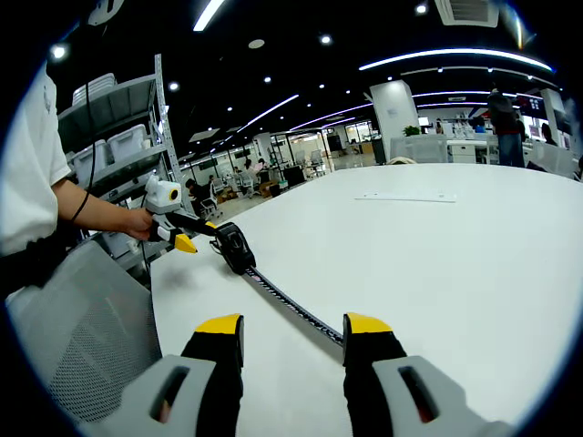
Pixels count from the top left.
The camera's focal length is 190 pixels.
need distance the spot at pixel [431, 328] to the spot at pixel [240, 187]
(in m) -> 5.57
need distance the spot at pixel [325, 198] to the spot at pixel [363, 123]
(in m) -> 5.72
need distance the spot at pixel [201, 173] to the spot at pixel [315, 147]
(in m) -> 3.48
I want to know how far the spot at pixel [315, 147] is from the camera. (in m) -> 5.40
What's the depth of the spot at pixel [201, 173] in this frame? (in m) -> 5.09
What's the camera's distance to the spot at pixel [291, 136]? (in m) -> 5.38
